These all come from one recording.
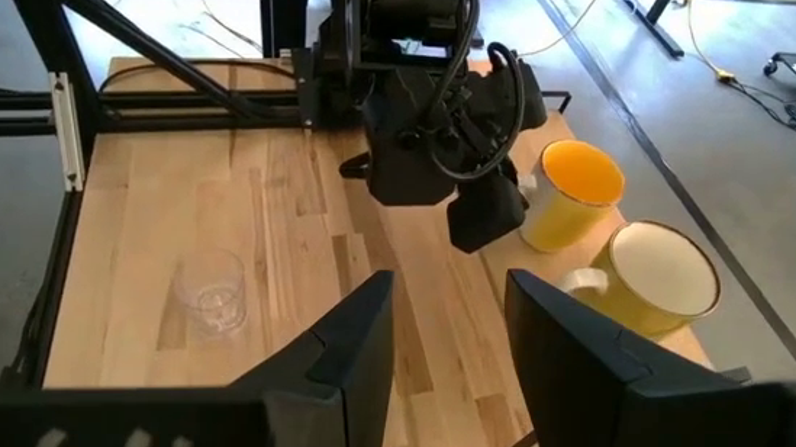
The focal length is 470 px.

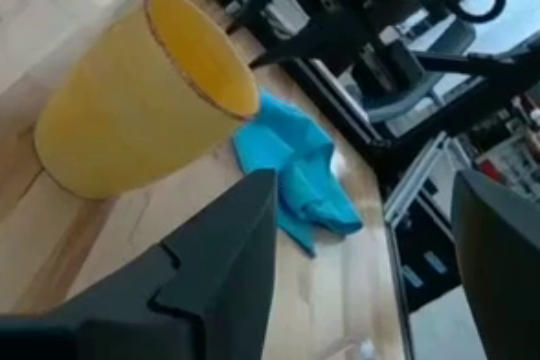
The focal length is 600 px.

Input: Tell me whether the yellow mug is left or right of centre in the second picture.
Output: left
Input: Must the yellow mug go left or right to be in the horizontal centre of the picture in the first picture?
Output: left
